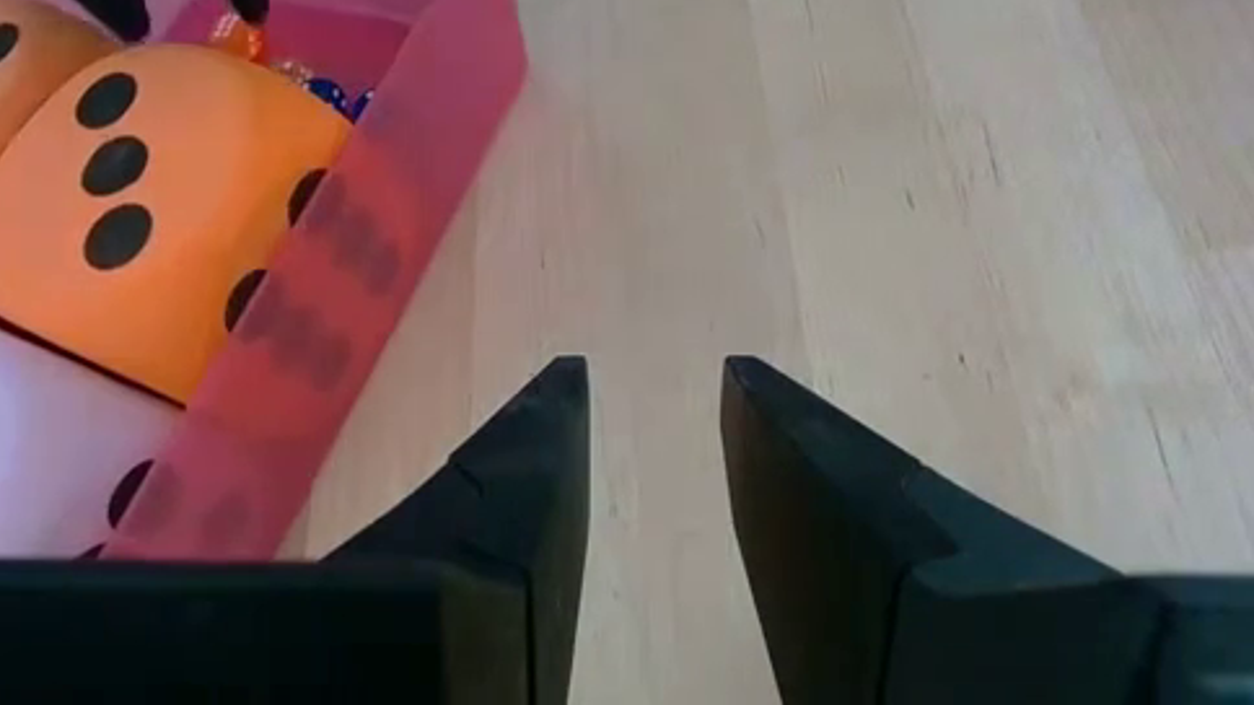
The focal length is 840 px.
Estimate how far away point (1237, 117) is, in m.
0.225
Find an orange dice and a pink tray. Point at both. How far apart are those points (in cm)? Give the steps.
Orange dice: pixel (159, 172), depth ≈ 19.4 cm
Pink tray: pixel (395, 9), depth ≈ 30.9 cm
Offset in the image plane ≈ 7.7 cm
Depth offset = 30.9 - 19.4 = 11.5 cm
Total distance = √(offset in the image plane² + depth offset²) = √(7.7² + 11.5²) = 13.8 cm
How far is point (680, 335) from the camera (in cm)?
23.3
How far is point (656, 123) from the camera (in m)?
0.267
